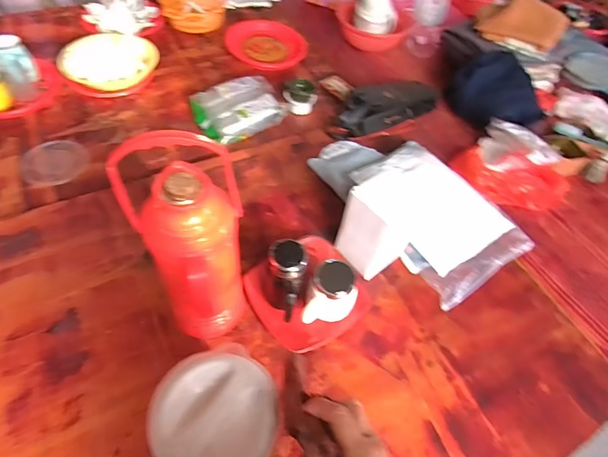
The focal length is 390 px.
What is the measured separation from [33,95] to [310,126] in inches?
30.72

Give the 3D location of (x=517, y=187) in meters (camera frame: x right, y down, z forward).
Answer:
(0.561, -0.107, 1.024)

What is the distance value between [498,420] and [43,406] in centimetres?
78.1

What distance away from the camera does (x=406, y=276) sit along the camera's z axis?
0.840 m

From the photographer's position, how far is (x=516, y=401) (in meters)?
0.718

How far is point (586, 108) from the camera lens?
1.207m

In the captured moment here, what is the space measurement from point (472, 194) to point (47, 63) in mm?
1249

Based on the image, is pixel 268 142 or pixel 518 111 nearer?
pixel 268 142

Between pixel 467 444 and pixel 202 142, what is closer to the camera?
pixel 202 142

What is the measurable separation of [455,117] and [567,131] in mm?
313

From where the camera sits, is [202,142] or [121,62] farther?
[121,62]

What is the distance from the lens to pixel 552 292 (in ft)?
2.837

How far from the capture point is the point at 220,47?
1.296 meters

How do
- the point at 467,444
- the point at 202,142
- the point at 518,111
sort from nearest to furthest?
the point at 202,142
the point at 467,444
the point at 518,111

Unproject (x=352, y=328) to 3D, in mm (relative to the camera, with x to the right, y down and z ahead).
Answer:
(95, 196, 764)

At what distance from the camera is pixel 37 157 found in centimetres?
95.3

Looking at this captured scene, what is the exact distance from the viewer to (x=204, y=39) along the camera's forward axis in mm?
1322

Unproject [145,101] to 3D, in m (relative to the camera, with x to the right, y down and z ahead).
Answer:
(-0.456, -0.366, 1.121)

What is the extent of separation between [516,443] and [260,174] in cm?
76.2

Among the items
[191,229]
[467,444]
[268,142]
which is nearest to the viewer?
[191,229]

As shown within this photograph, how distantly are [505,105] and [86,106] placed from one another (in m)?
1.197

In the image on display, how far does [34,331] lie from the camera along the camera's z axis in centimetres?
70.7

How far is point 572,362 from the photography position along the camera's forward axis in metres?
0.773
